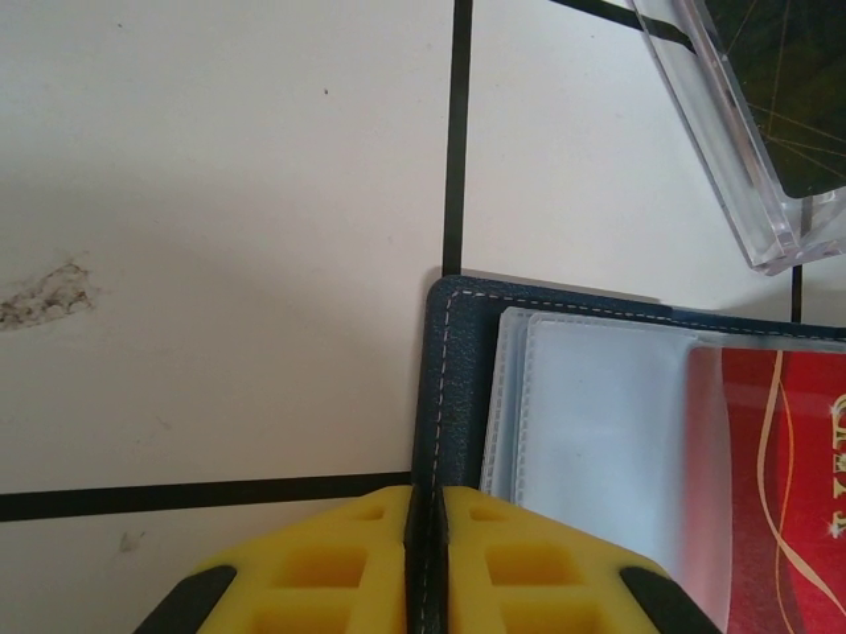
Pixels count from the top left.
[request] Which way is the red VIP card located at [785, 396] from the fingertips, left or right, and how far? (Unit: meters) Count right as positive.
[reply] 0.076
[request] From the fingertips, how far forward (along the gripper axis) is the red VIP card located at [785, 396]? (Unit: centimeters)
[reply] 2.3
